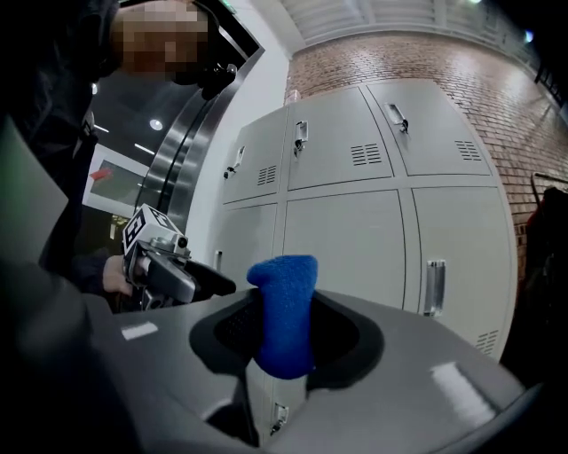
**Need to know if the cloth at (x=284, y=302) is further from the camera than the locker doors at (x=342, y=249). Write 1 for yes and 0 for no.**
0

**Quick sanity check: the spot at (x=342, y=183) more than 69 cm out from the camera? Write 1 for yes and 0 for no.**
0

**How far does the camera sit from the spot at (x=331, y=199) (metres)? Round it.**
0.30 m

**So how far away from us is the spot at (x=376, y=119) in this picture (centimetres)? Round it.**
28 cm

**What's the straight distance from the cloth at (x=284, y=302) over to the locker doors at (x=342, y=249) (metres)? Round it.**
0.21 m

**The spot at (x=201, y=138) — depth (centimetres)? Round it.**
46 cm

